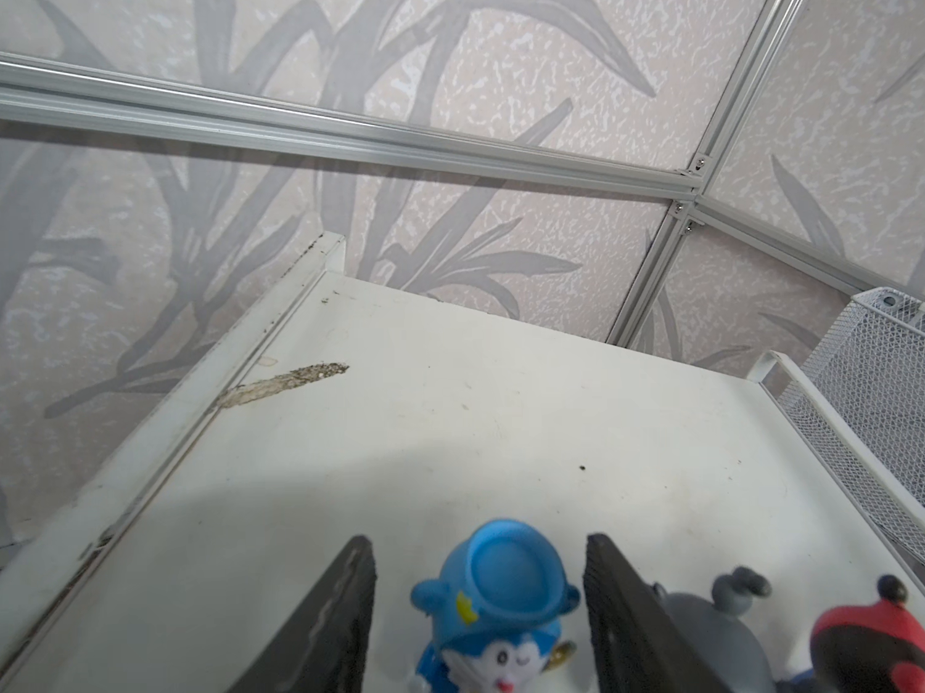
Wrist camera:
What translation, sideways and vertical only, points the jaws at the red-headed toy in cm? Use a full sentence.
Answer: To line the gripper up with the red-headed toy, it should move 9.6 cm to the right and 2.4 cm down.
